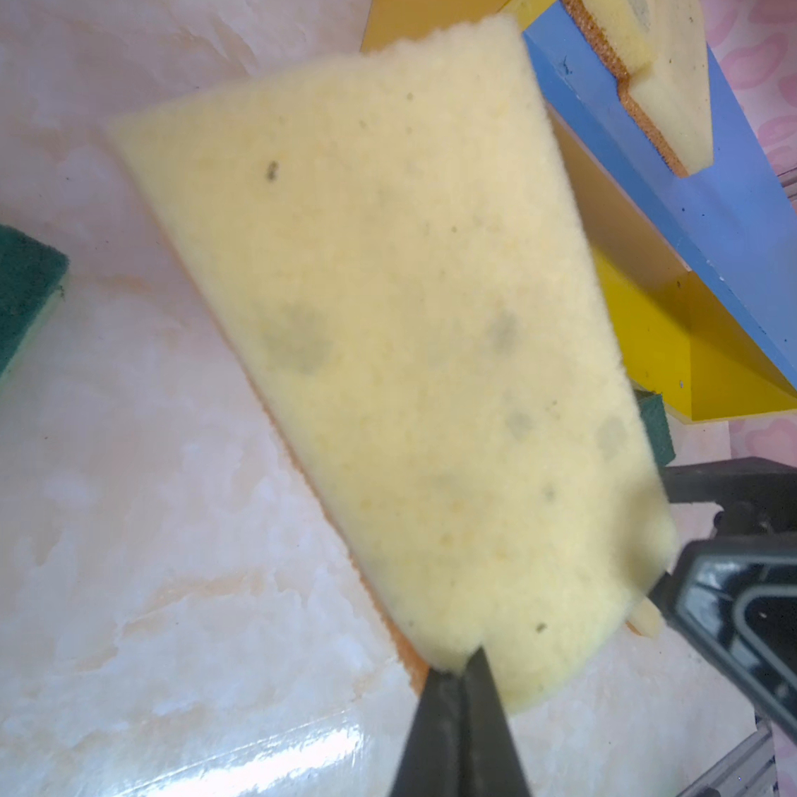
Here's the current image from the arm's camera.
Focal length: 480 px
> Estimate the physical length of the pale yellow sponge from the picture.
11.1 centimeters
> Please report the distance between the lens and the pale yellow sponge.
7.8 centimeters
